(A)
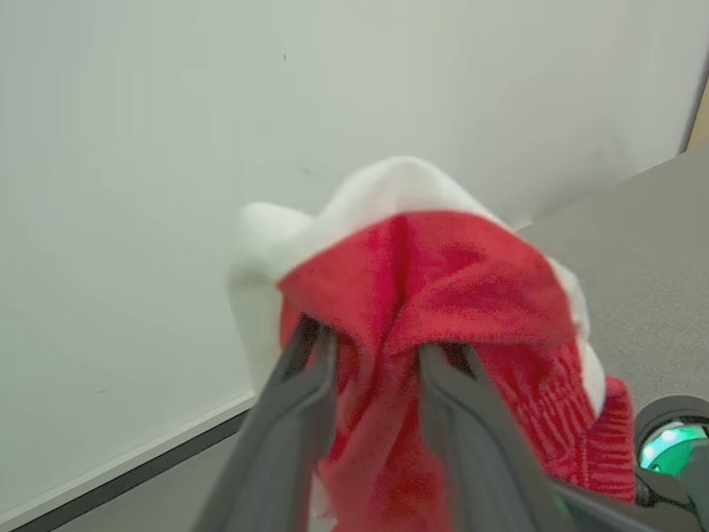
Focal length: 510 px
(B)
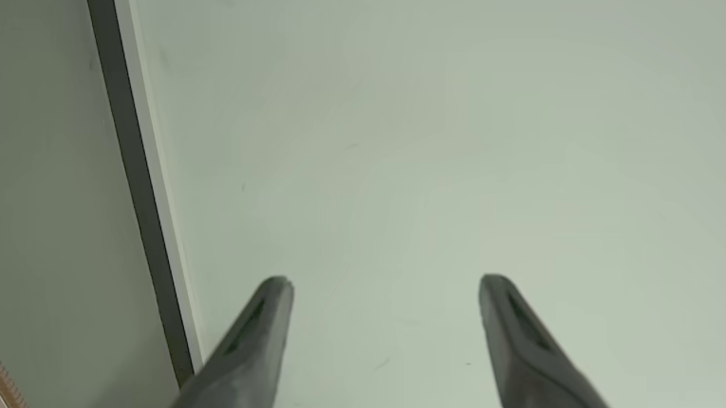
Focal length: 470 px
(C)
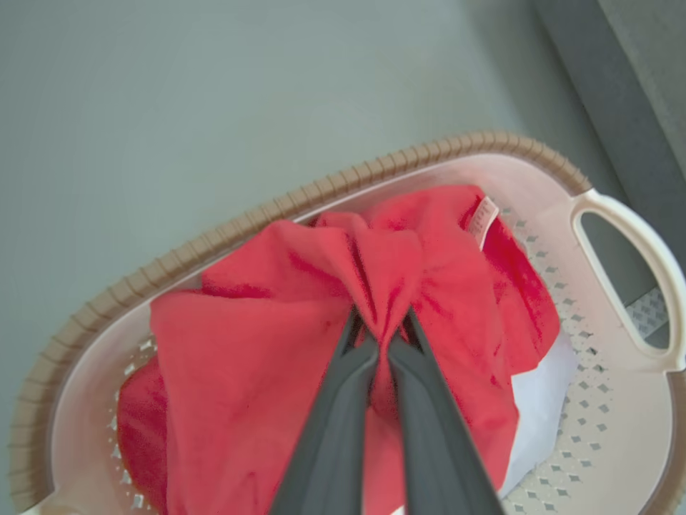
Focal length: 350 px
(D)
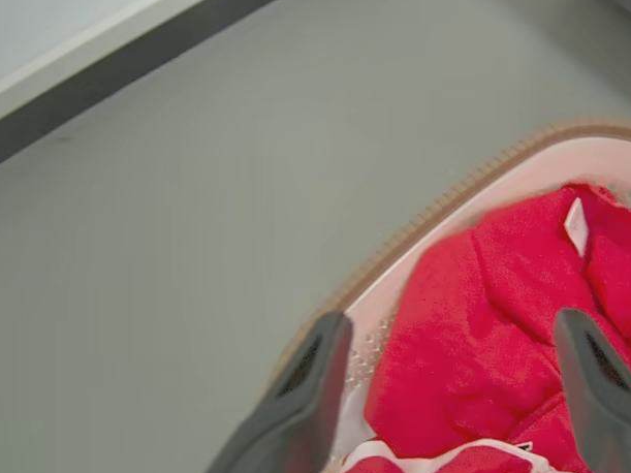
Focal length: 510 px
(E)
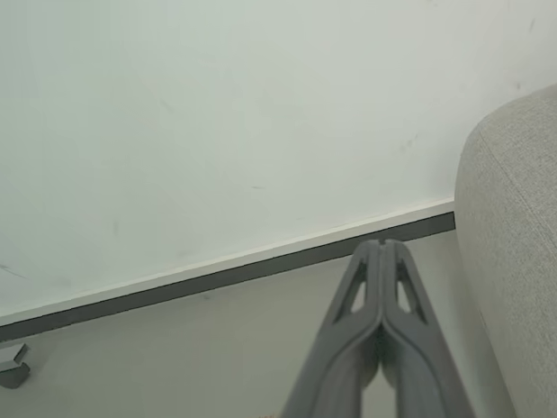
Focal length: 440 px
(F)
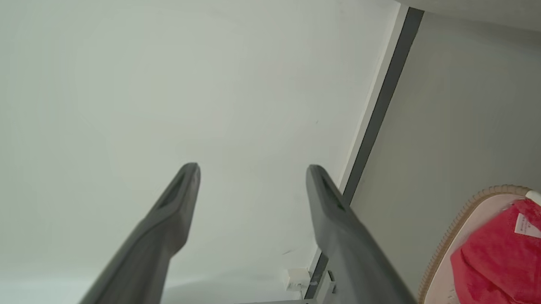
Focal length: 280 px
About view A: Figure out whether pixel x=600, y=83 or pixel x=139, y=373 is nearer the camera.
pixel x=139, y=373
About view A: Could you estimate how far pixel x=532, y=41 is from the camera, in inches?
36.2 inches
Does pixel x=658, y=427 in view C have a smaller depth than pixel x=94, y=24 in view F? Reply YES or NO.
YES
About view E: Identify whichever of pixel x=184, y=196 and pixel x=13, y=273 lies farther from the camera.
pixel x=13, y=273
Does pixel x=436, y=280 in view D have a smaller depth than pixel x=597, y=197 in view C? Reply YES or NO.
NO
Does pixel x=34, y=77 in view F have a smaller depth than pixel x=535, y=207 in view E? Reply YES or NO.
NO
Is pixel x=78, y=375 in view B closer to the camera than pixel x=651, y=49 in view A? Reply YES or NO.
YES
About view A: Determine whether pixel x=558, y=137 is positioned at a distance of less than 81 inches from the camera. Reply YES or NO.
YES
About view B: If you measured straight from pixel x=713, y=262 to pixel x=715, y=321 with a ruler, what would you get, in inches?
4.7 inches
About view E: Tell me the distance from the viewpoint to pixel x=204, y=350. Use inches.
32.4 inches
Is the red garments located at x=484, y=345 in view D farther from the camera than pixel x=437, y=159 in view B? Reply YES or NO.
NO
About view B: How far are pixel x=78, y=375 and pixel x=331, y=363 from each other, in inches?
16.7 inches
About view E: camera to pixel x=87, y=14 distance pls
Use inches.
28.0 inches
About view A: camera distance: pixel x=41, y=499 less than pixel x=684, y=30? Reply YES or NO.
YES
